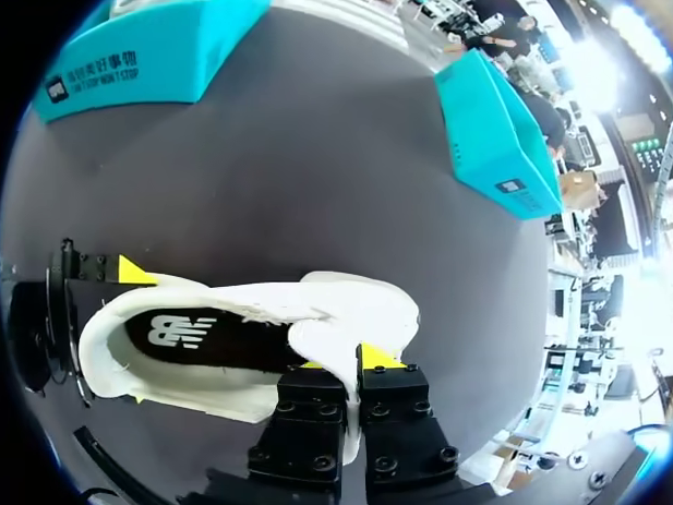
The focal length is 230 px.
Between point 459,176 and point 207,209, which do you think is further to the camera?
point 459,176

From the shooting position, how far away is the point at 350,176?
264 mm

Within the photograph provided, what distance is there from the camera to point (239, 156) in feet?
0.695

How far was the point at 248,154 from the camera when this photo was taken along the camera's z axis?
0.216m

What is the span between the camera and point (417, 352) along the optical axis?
278 mm

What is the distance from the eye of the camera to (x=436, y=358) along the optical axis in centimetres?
29.4

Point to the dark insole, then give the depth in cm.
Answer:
(199, 335), 14.9 cm

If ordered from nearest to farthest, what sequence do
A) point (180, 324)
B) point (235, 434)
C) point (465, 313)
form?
point (180, 324), point (235, 434), point (465, 313)

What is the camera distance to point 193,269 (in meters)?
0.185

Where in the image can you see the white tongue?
(323, 343)

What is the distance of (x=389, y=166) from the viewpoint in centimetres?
29.2

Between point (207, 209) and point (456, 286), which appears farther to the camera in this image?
point (456, 286)

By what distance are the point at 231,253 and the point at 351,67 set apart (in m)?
0.344

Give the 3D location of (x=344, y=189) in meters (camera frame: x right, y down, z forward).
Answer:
(0.008, -0.073, 0.259)

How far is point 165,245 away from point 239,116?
0.162 meters

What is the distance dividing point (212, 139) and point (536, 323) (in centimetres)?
89.8

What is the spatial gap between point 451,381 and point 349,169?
363mm

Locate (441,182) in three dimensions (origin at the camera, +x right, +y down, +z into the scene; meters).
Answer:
(0.169, -0.116, 0.336)

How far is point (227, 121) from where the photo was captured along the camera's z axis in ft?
0.680
